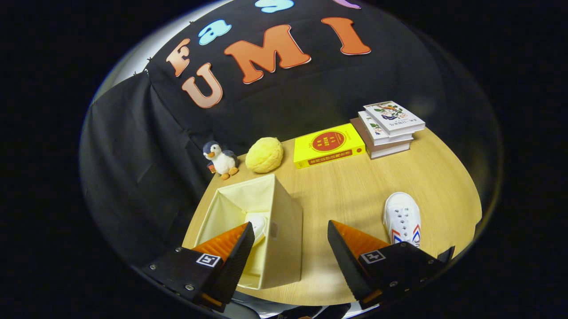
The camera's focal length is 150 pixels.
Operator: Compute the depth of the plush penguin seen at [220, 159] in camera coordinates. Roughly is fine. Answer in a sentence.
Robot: Along the camera's viewing axis, the plush penguin seen at [220, 159] is 674 millimeters out.
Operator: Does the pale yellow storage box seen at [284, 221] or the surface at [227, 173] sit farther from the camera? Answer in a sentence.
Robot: Of the pale yellow storage box seen at [284, 221] and the surface at [227, 173], the one with the larger depth is the surface at [227, 173].
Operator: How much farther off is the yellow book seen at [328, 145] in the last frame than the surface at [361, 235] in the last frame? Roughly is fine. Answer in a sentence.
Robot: Relative to the camera, the yellow book seen at [328, 145] in the last frame is deeper than the surface at [361, 235] in the last frame by 410 millimeters.
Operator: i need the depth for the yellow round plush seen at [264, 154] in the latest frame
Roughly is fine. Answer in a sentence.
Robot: The camera is separated from the yellow round plush seen at [264, 154] in the latest frame by 541 millimeters.
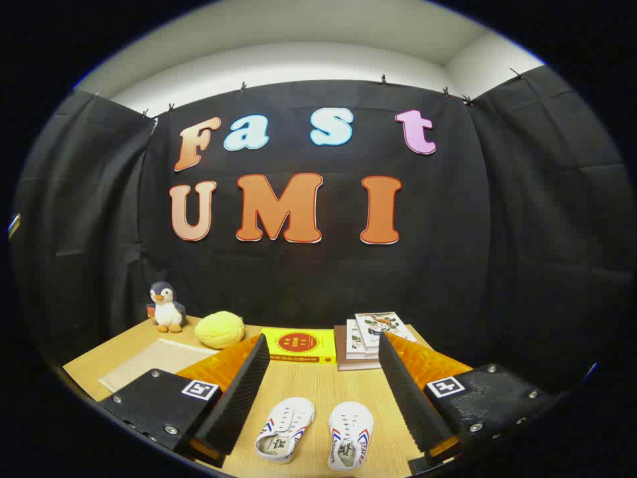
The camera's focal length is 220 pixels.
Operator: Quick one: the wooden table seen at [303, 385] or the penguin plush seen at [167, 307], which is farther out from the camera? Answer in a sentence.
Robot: Between the penguin plush seen at [167, 307] and the wooden table seen at [303, 385], the greater distance from the camera belongs to the penguin plush.
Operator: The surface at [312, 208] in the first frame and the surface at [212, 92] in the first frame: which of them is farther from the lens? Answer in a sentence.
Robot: Comparing the surface at [312, 208] in the first frame with the surface at [212, 92] in the first frame, the object at greater depth is the surface at [212, 92] in the first frame.
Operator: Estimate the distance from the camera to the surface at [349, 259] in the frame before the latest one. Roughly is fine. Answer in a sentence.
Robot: The surface at [349, 259] in the frame before the latest one appears at a camera distance of 72 millimeters.
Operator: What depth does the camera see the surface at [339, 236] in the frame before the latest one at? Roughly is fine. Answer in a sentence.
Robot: The camera sees the surface at [339, 236] in the frame before the latest one at a depth of 108 millimeters.
